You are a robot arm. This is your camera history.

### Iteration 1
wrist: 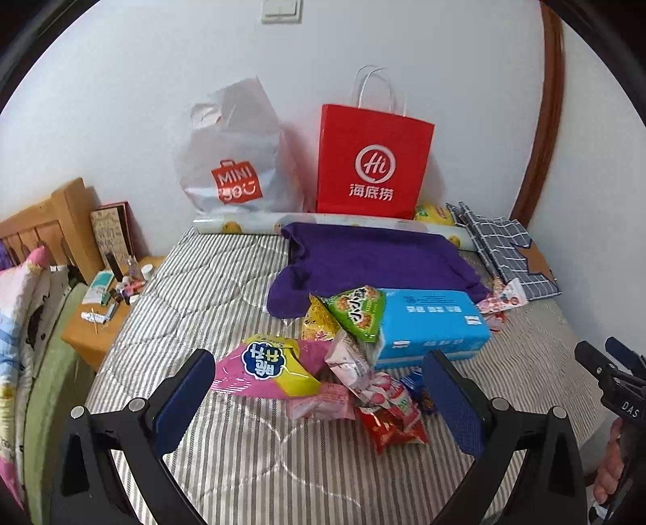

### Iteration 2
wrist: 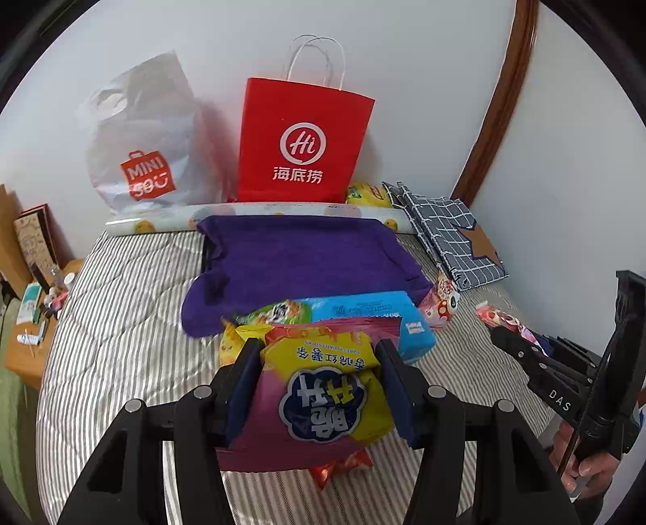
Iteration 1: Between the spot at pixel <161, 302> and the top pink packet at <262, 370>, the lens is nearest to the top pink packet at <262, 370>.
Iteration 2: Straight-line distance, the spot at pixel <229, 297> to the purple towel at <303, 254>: 150 mm.
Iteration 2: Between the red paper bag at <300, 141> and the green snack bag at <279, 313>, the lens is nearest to the green snack bag.
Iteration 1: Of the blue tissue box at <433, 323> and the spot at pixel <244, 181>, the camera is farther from the spot at pixel <244, 181>.
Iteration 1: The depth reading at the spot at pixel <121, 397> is 193 mm.
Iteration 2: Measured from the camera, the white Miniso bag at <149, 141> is 270 mm away.
